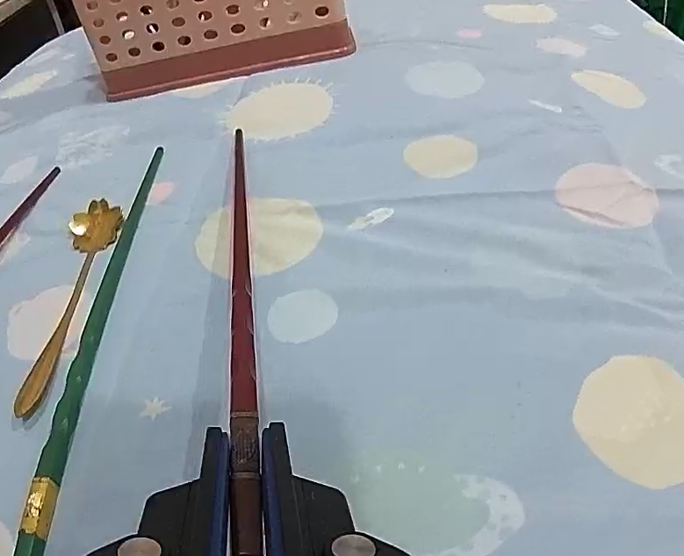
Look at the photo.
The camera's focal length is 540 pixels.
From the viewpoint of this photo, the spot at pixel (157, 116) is 32.3 centimeters away.
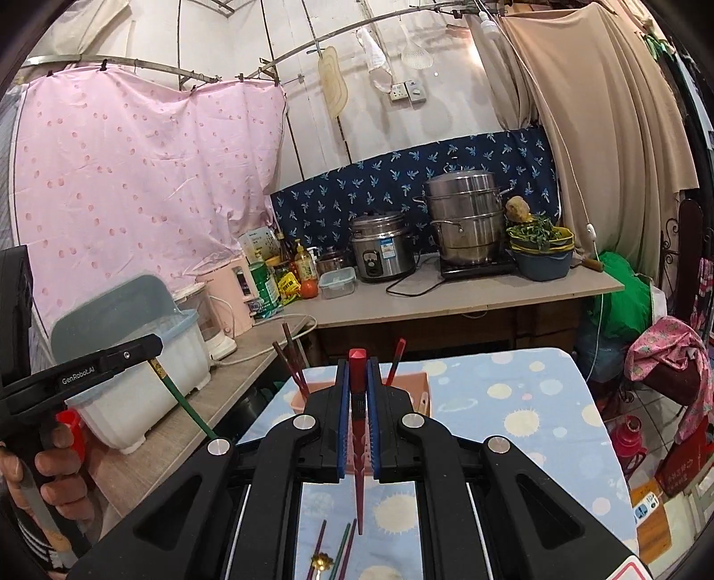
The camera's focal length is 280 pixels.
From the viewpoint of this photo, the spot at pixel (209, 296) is 79.5 centimeters away.
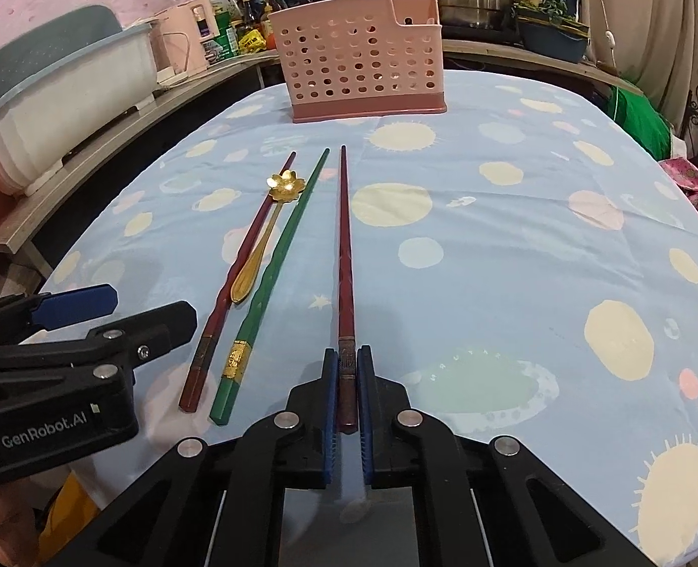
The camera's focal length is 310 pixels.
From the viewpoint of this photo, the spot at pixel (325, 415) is 8.0 centimeters away.
